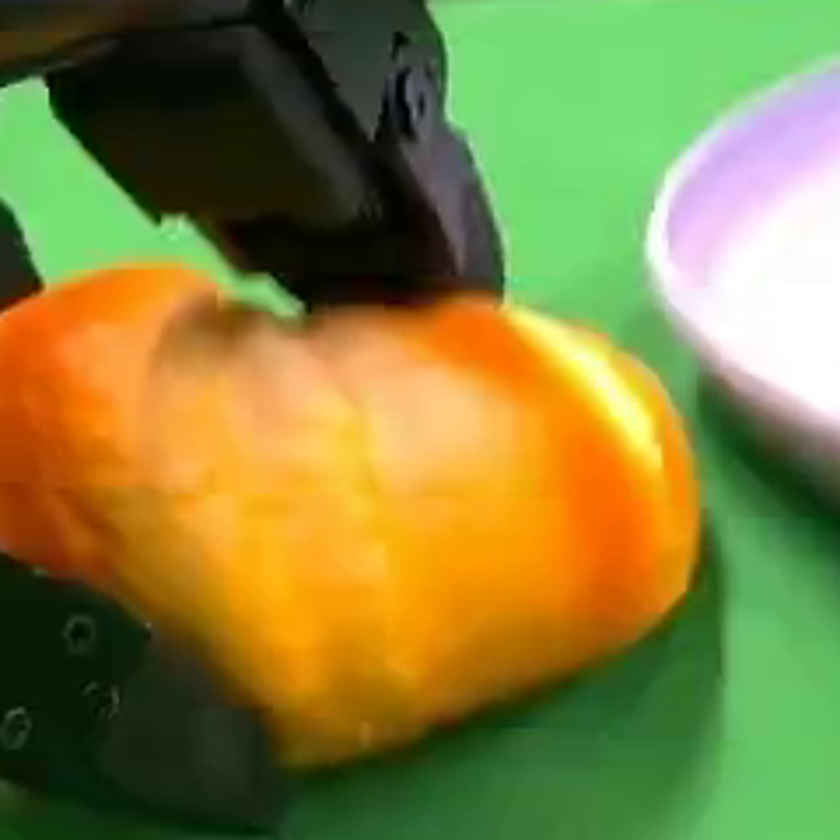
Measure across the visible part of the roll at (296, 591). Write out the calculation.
Actual size ≈ 4.5 cm
Endpoints: (279, 759), (326, 314)
Size in the image = √((326 − 279)² + (759 − 314)²) = 447 px
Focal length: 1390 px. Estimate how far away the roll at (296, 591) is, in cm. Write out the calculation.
Depth = focal length × actual size / size in the image = 1390 × 4.5 / 447 = 14.0 cm
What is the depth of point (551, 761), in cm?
15.0
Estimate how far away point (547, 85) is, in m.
0.402
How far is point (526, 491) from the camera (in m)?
0.138
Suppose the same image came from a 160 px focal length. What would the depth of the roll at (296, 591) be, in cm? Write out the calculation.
Depth = focal length × actual size / size in the image = 160 × 4.5 / 447 = 1.6 cm
